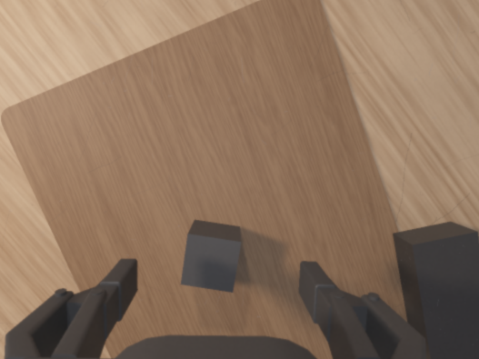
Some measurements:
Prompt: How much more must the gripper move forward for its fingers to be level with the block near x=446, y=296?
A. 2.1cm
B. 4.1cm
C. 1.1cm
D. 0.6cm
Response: B

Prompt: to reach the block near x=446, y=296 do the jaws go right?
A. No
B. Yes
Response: B

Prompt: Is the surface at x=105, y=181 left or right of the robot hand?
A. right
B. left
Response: B

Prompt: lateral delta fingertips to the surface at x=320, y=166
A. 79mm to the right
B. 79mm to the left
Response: A

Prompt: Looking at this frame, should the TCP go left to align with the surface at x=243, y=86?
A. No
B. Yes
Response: A

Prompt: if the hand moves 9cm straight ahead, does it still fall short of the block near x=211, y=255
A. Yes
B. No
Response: B

